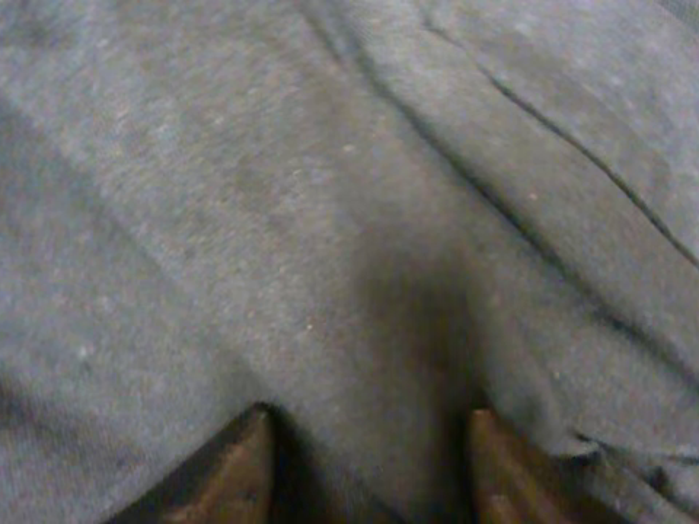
Need depth of point (615, 348) from the camera. Answer in cm. Return JSON.
Answer:
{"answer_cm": 9.6}
Depth reading at point (130, 26)? Answer in cm. Return JSON.
Answer:
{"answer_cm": 10.3}
Distance of point (130, 26) relative to point (615, 348)? Answer in cm. Return JSON.
Answer:
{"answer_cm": 12.4}
I'm checking: point (460, 86) further than 20 cm from the camera? Return JSON.
Answer:
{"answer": false}
how far away is point (326, 418) from point (379, 125)
Answer in cm. Return JSON.
Answer:
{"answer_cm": 6.2}
Would you say point (605, 459) lies more than 20 cm from where the camera is? Return JSON.
Answer:
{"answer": false}
Distance between point (460, 86) and point (48, 229) please
Answer in cm. Return JSON.
Answer:
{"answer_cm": 9.2}
the depth at point (326, 418)? Answer in cm. Return JSON.
Answer:
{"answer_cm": 9.2}
